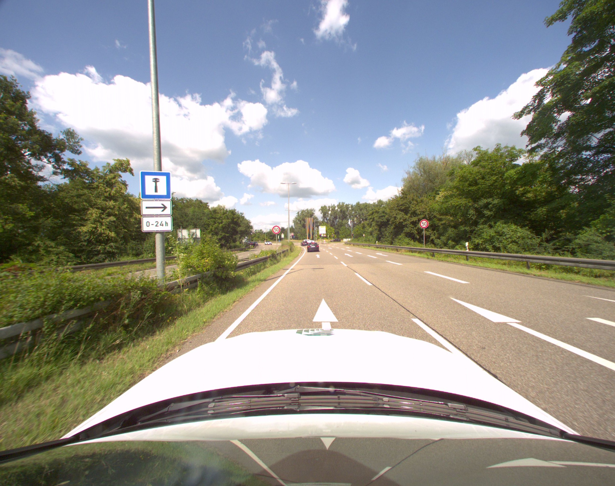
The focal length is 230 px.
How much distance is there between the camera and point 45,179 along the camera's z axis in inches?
901

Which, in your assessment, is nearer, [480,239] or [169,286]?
[169,286]

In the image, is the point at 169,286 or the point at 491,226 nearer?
the point at 169,286

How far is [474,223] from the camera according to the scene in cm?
1932

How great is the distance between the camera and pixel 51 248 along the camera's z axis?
19.4 m

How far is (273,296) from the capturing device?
6527mm

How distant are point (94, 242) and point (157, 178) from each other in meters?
24.4

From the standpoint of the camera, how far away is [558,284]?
25.1 feet

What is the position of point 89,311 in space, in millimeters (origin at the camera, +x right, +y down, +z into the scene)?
(-2969, 919, 3077)

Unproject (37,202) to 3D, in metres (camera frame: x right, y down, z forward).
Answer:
(-25.27, -3.53, 21.23)

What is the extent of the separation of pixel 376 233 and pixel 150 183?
1696 inches

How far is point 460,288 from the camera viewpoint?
711 centimetres

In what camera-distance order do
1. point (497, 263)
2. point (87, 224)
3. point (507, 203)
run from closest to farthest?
point (497, 263) → point (507, 203) → point (87, 224)

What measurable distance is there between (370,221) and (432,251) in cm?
4864

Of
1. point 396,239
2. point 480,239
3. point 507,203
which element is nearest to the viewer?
point 507,203

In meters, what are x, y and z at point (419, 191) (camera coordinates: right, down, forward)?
(21.60, -9.88, 46.19)

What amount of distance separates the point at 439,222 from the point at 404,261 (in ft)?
58.5

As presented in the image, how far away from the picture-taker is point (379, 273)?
35.1ft

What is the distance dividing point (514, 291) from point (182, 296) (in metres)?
8.83

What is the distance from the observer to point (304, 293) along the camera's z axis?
6.90 metres

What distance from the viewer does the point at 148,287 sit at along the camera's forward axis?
4147 mm

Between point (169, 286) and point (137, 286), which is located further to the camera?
point (169, 286)

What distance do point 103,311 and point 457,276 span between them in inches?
426
